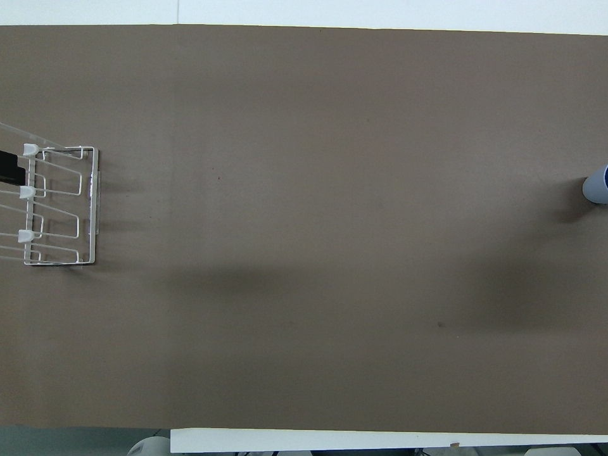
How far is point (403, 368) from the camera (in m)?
0.832
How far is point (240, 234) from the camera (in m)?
0.851
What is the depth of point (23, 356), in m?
0.814
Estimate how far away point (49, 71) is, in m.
0.883
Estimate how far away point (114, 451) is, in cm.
155.3
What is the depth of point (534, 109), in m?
0.878
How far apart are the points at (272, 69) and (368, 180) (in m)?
0.303
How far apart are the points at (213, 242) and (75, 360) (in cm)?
33.9
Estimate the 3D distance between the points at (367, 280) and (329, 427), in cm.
28.6
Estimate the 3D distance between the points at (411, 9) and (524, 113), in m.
0.316
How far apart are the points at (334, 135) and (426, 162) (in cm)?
19.3
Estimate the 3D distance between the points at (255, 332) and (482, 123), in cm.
61.4
